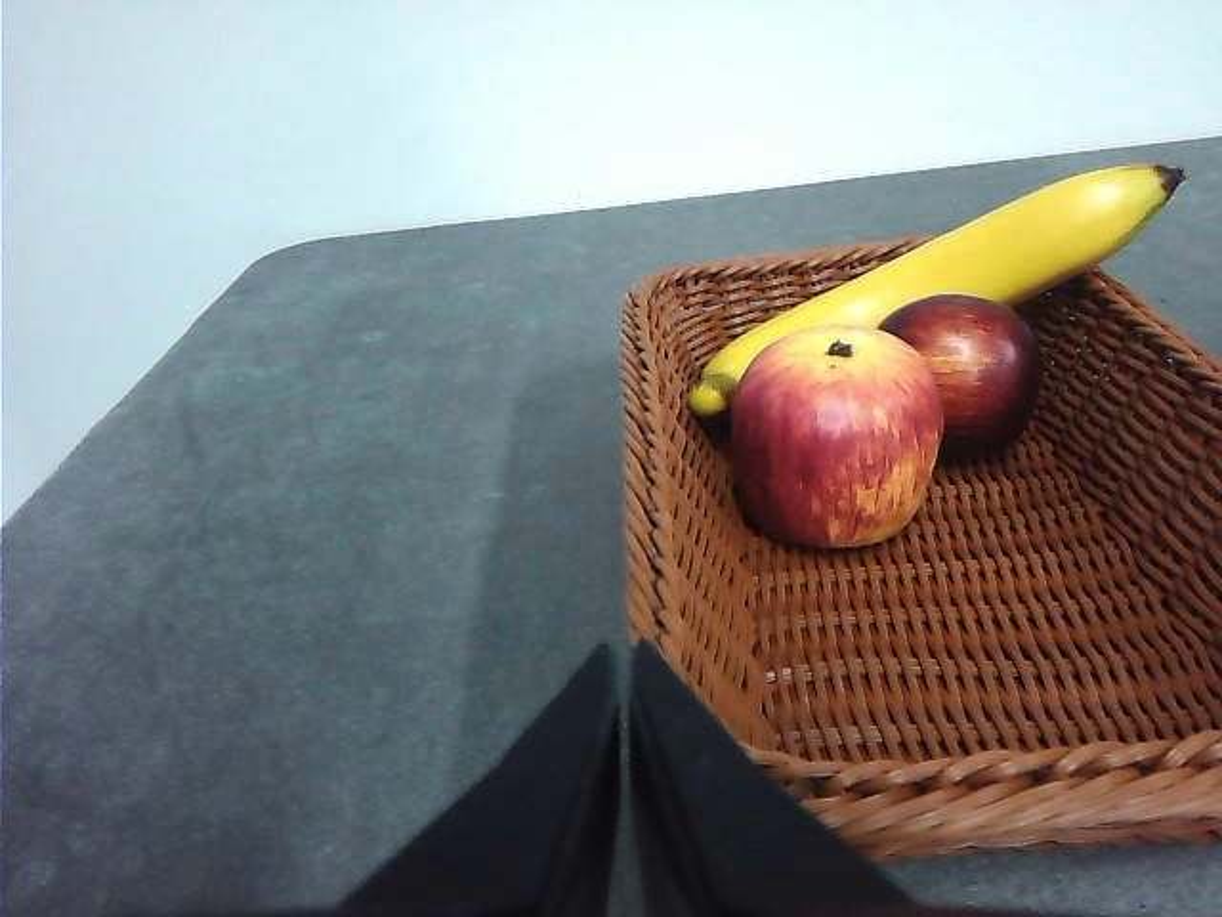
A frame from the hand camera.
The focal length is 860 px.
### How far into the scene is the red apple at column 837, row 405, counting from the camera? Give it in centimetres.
~26.7 cm

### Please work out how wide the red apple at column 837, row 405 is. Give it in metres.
~0.067 m

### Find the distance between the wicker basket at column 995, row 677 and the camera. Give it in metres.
~0.252 m

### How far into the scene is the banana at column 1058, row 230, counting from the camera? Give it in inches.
~13.2 in

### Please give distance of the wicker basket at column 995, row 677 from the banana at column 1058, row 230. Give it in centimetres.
~18.2 cm

